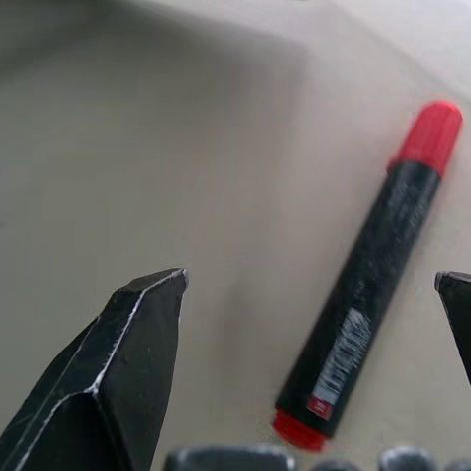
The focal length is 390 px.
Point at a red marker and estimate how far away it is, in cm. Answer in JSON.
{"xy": [372, 280], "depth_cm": 12.9}
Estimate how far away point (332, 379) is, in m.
0.114
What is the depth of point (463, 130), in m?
0.177
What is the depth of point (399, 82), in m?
0.186
